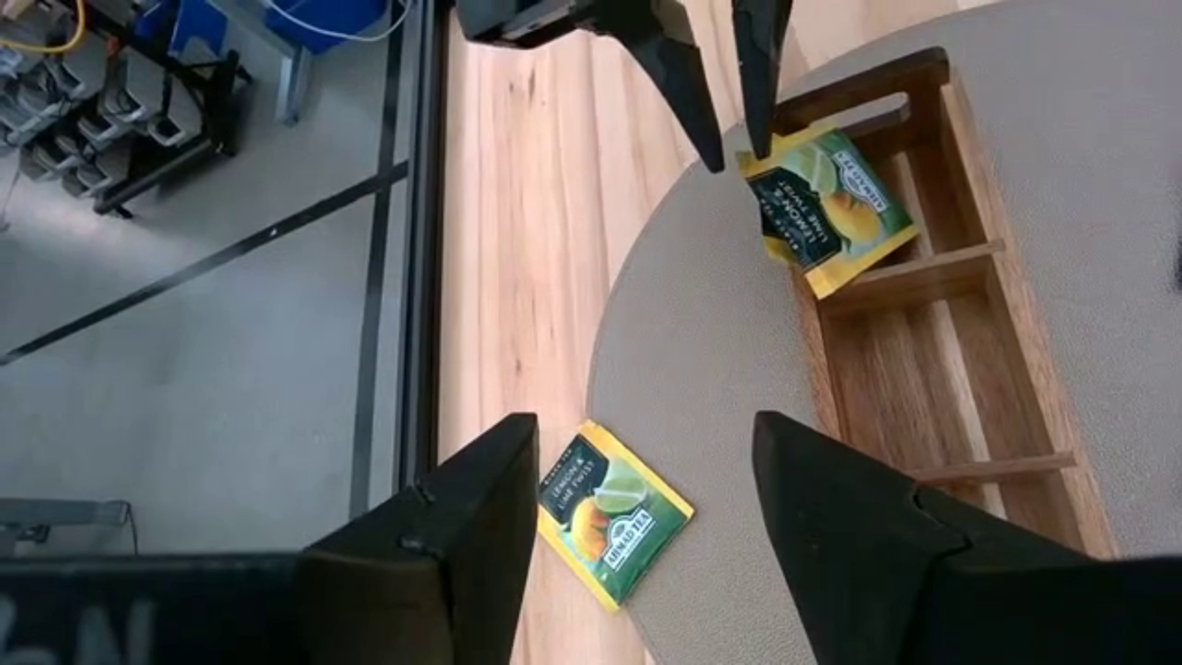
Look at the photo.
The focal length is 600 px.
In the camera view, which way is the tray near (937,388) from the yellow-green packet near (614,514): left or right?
Right.
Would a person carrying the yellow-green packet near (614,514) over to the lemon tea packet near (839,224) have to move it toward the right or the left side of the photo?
Right.
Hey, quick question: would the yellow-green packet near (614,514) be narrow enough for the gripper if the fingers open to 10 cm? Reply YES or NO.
YES.
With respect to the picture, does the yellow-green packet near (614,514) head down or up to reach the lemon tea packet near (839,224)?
Up.
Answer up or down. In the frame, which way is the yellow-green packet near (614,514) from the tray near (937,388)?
Down.
